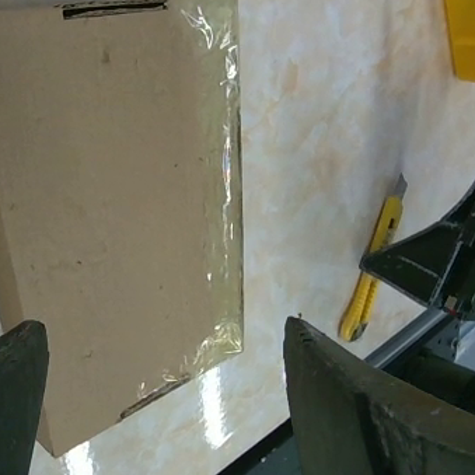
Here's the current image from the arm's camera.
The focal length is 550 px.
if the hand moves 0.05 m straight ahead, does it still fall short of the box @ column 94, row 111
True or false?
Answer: true
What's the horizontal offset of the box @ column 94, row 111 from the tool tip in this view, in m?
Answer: left 0.029
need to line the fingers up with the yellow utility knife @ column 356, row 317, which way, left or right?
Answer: right
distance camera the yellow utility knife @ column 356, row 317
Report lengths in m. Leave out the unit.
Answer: 0.471
